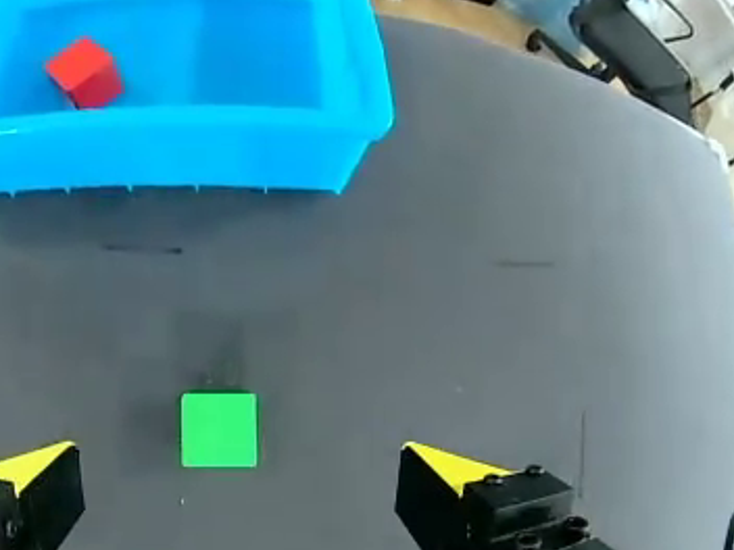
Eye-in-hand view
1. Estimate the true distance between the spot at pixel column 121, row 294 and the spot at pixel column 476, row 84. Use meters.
I get 0.255 m.
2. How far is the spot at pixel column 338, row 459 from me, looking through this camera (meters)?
0.189 m.
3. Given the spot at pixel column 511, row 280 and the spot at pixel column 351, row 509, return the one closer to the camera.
It looks like the spot at pixel column 351, row 509 is nearer.
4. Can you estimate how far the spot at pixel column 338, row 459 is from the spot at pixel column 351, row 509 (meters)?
They're about 0.026 m apart.
